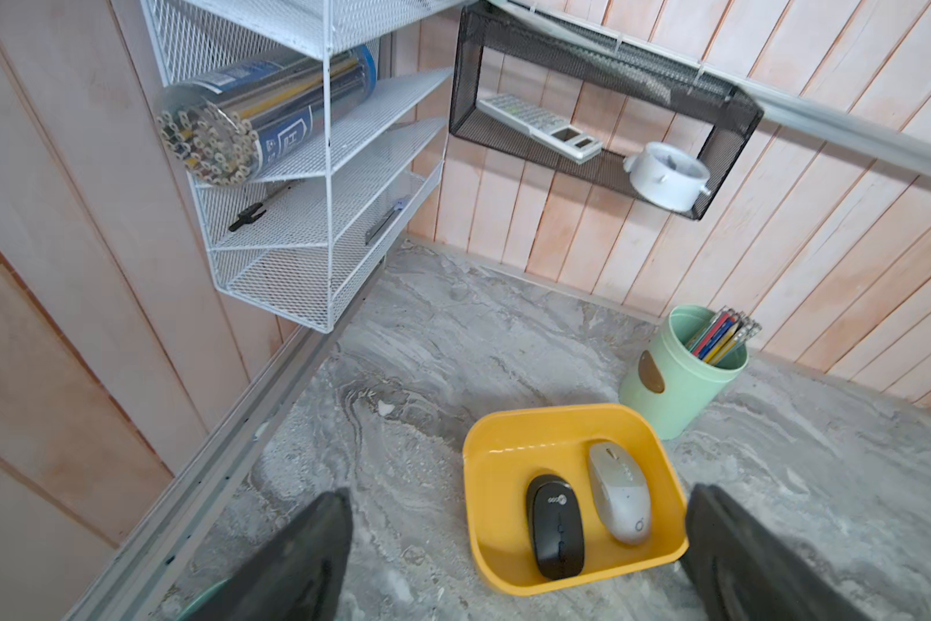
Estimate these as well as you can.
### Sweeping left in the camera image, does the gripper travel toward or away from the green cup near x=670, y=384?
away from

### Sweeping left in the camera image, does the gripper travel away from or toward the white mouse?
away from

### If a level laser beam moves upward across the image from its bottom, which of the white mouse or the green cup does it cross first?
the white mouse

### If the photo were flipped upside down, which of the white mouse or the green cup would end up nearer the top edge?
the white mouse

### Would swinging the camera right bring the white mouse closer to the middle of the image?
yes

